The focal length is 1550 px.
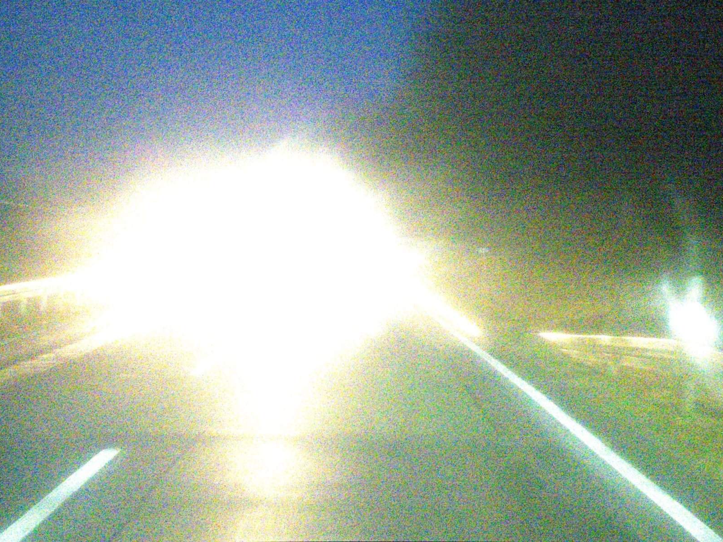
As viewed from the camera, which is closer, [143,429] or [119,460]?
[119,460]

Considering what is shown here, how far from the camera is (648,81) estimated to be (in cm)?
3464

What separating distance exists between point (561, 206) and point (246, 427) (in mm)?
32193

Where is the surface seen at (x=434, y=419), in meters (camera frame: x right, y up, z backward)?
(0.62, -1.24, -13.04)

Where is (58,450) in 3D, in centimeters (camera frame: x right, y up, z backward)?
(-214, -126, -1101)

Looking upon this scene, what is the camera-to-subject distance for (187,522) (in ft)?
27.3

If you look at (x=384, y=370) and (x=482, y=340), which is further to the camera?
(x=482, y=340)

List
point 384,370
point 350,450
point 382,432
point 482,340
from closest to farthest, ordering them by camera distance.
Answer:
1. point 350,450
2. point 382,432
3. point 384,370
4. point 482,340

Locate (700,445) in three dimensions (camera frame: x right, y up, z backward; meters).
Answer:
(2.51, -1.29, -11.47)

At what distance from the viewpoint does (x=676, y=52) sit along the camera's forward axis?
30032mm

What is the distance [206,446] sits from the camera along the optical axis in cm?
1119

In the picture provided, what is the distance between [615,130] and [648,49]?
9.92 meters

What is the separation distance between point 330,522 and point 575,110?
3896cm

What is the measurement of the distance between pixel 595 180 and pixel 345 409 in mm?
29516

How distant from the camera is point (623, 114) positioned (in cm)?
3927

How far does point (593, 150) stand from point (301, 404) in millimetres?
29362

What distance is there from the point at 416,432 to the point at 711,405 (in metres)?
3.07

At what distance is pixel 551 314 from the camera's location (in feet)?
88.2

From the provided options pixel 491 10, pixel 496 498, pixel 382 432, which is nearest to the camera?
pixel 496 498

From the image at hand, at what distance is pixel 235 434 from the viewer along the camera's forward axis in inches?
476

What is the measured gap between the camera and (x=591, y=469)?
34.4 ft

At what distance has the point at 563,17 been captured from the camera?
37994mm
